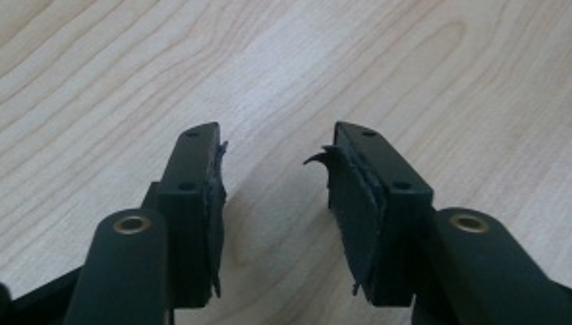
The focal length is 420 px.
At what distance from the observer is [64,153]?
11.9 cm

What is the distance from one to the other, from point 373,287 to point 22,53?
0.13 metres

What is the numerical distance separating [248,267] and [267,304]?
1.0 cm

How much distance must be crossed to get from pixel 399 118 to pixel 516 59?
0.147 ft

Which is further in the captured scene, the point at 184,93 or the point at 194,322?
the point at 184,93

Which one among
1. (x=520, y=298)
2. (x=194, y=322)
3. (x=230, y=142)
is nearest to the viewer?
(x=520, y=298)

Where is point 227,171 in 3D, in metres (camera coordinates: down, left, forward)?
(0.002, 0.017, 0.118)

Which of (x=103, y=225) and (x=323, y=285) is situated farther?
(x=323, y=285)

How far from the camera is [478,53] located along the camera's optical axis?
138 millimetres

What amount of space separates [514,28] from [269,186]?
97 mm

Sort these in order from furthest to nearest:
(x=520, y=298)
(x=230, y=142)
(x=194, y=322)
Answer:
(x=230, y=142) → (x=194, y=322) → (x=520, y=298)

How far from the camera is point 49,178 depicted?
0.379 feet

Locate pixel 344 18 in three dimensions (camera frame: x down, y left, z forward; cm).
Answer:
(-4.8, -1.9, 14.3)

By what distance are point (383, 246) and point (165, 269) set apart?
38mm

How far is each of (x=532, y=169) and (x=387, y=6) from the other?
6.8cm

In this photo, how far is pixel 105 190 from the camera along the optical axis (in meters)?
0.11

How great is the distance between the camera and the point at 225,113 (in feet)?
0.41

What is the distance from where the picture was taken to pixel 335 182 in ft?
0.34

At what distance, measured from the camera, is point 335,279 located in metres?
0.11

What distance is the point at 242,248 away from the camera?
0.358 feet

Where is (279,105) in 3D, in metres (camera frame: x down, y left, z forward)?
(-0.017, 0.002, 0.128)

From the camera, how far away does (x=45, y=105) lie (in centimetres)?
12.6
